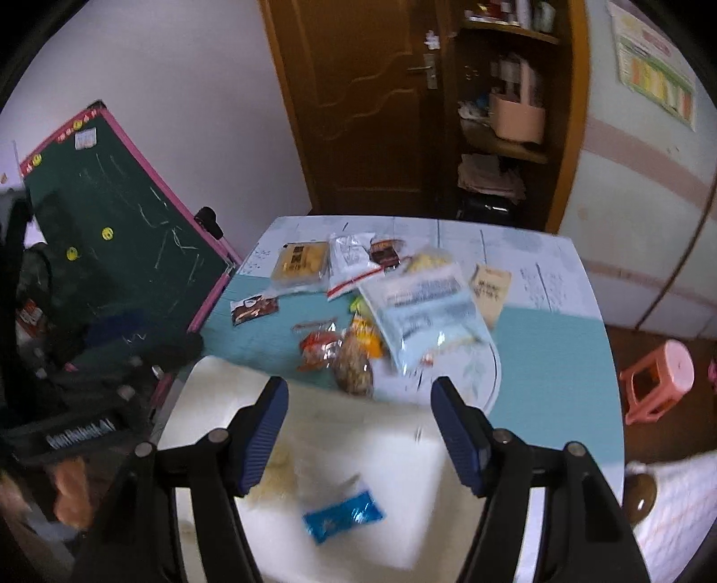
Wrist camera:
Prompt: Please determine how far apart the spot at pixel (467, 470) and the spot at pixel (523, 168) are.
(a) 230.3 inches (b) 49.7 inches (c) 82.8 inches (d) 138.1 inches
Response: b

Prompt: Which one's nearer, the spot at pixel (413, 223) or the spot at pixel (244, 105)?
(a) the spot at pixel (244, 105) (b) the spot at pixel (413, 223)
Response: b

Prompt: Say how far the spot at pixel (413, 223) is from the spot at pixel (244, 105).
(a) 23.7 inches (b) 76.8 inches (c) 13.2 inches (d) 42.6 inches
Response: d

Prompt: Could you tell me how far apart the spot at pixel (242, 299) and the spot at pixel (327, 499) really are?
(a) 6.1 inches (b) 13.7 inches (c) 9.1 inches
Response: b

